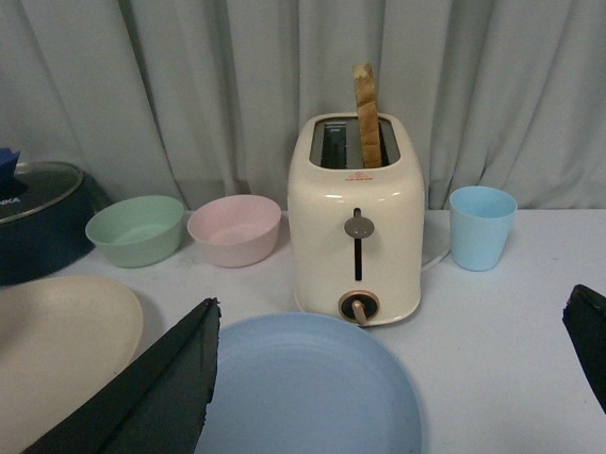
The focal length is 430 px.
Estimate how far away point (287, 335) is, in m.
0.409
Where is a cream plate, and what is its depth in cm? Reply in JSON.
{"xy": [69, 328], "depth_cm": 43.0}
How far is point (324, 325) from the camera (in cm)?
40.4
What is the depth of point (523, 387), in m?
0.371
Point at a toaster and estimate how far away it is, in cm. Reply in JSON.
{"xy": [356, 216], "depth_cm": 34.7}
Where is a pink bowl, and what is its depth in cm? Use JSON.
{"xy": [235, 229], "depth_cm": 58.1}
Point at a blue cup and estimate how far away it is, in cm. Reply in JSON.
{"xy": [474, 245], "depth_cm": 48.2}
